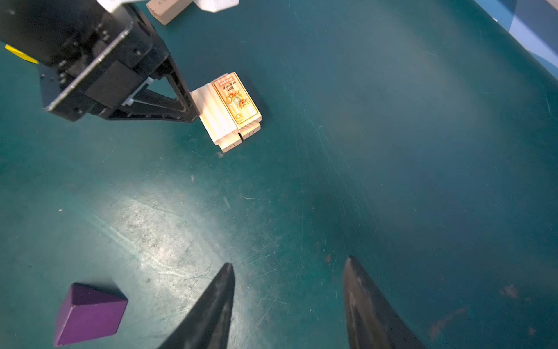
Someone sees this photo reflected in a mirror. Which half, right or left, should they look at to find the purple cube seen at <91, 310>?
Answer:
Right
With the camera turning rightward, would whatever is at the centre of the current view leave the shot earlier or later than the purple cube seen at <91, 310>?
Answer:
Later
